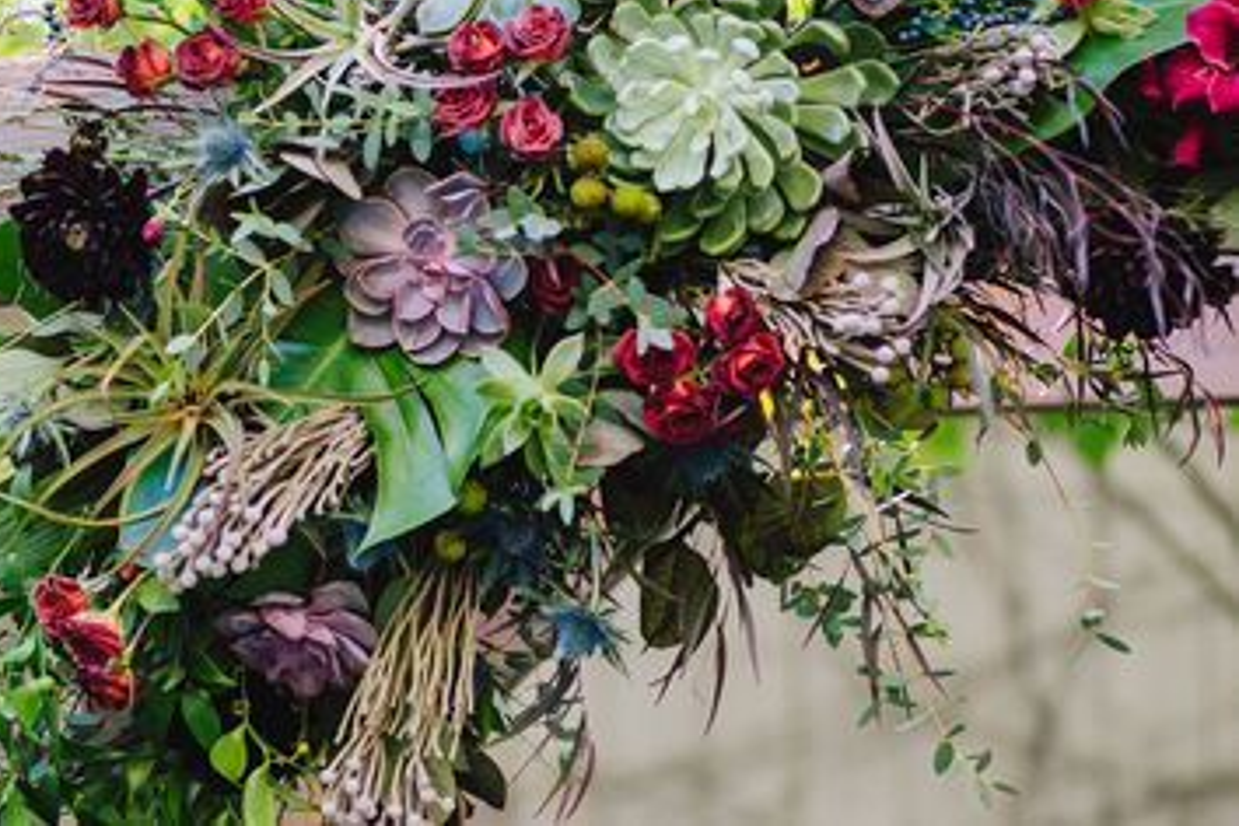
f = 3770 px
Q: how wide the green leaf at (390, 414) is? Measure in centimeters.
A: roughly 11 cm
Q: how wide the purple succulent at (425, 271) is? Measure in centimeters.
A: roughly 10 cm
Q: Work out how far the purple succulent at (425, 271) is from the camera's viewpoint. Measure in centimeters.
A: roughly 192 cm
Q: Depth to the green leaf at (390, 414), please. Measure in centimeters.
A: roughly 192 cm
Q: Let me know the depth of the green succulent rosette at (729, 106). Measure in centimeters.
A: roughly 187 cm
